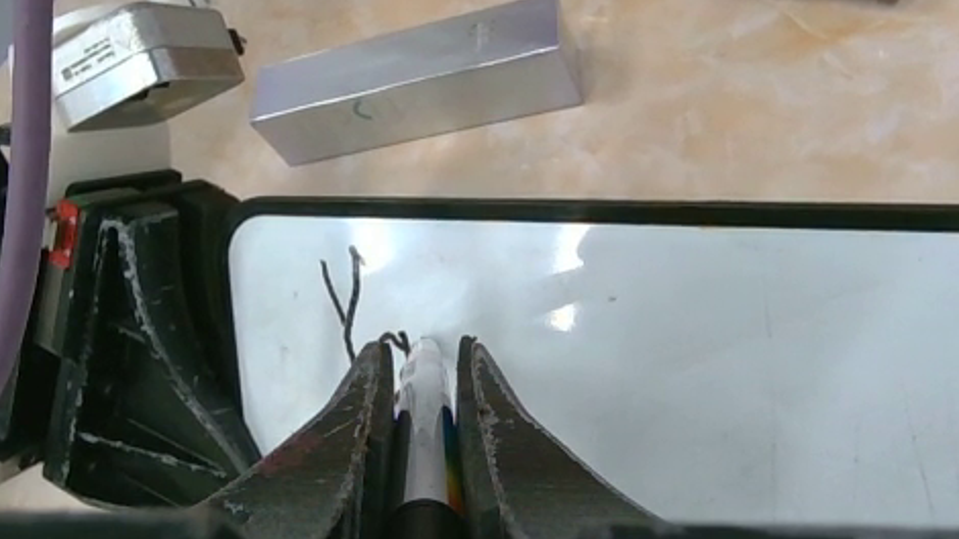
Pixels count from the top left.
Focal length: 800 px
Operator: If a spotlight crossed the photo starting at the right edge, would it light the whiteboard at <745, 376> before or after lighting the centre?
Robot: before
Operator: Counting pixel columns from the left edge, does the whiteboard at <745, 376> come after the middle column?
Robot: yes
